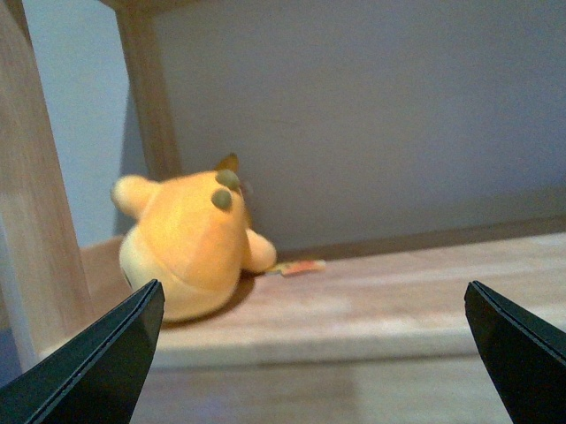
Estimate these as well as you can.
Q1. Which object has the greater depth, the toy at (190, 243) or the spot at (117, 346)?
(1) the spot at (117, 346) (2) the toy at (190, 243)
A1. 2

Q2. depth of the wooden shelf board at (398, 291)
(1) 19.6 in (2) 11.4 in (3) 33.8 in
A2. 2

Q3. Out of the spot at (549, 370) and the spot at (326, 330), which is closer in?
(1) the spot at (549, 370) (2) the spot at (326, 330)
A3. 1

